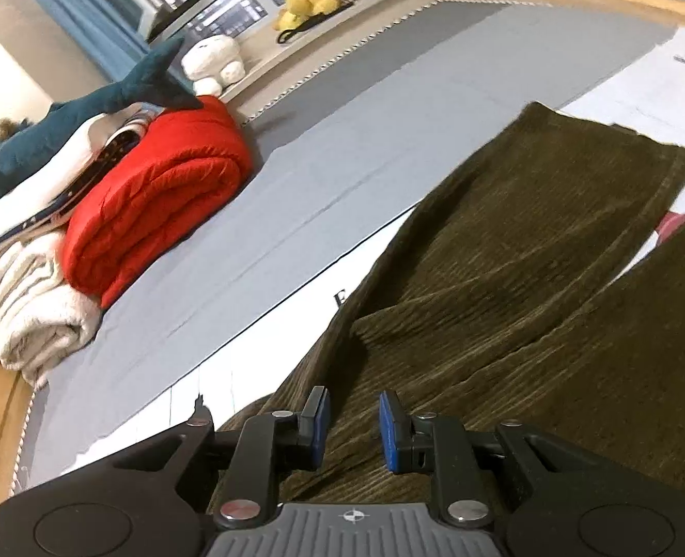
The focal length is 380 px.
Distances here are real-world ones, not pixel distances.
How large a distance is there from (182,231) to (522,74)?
794 millimetres

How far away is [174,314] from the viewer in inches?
26.39

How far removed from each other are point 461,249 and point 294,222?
0.312 m

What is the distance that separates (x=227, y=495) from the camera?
0.058m

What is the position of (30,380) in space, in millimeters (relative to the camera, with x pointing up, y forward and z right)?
(-331, 1012, -1117)

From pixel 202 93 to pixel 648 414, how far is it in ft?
4.736

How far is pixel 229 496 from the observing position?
0.191ft

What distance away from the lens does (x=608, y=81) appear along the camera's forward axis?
380 millimetres

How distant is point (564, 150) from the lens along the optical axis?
0.351 meters

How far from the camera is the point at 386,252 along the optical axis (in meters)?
0.365

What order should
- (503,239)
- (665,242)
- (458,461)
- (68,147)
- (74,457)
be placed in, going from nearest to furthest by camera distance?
(458,461)
(665,242)
(503,239)
(74,457)
(68,147)

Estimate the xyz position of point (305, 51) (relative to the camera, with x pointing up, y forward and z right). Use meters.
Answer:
(0.788, 1.176, -0.133)

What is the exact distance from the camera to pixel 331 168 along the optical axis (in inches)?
25.41

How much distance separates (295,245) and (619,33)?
663 millimetres

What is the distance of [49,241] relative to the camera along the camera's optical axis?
86.7 centimetres

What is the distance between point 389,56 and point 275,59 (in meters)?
0.467

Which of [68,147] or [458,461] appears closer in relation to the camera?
[458,461]

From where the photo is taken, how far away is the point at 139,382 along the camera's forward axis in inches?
23.63

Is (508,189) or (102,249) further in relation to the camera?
(102,249)

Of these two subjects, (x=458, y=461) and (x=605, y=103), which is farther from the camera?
(x=605, y=103)

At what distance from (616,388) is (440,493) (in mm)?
216

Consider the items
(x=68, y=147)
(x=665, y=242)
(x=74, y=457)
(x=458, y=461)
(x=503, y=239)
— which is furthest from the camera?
(x=68, y=147)

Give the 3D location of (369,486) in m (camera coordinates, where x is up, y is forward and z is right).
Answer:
(-0.154, 0.257, 0.019)
